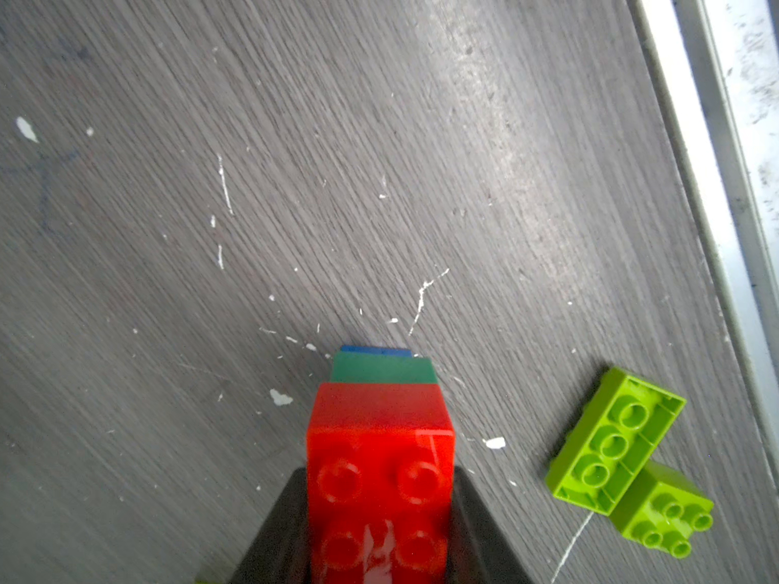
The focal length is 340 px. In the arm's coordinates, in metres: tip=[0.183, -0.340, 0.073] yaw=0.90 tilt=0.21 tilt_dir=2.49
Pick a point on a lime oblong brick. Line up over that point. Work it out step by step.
Lime oblong brick: at (630, 415)
Spot straight below the gripper: (371, 488)
Offset right in the image ≈ 0.119 m
Offset up in the image ≈ -0.018 m, ignoring height (the point only appears above the landing spot because of the viewpoint)
Image right, in the arm's axes = (cos(yaw), sin(yaw)) = (cos(0.90), sin(0.90)) = (0.622, 0.783)
Image up, in the arm's axes = (-sin(yaw), cos(yaw)) = (-0.783, 0.622)
Move = offset right * image right + offset up * image up = 0.119 * (0.622, 0.783) + (-0.018) * (-0.783, 0.622) = (0.088, 0.082) m
New position = tip + move = (0.183, -0.340) + (0.088, 0.082) = (0.271, -0.258) m
Length of the move = sqrt(0.088^2 + 0.082^2) = 0.120 m
Lined up before moving (within 0.02 m)? 0.120 >= 0.02, so no
